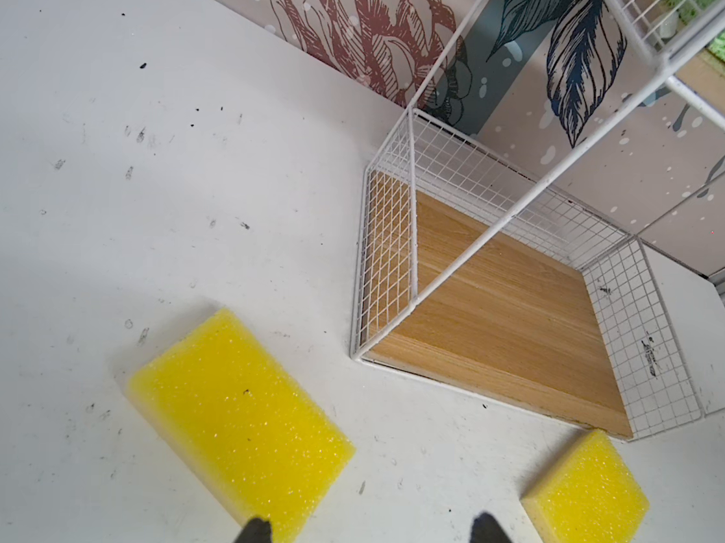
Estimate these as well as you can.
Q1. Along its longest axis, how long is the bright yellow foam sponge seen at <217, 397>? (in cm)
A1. 11.3 centimetres

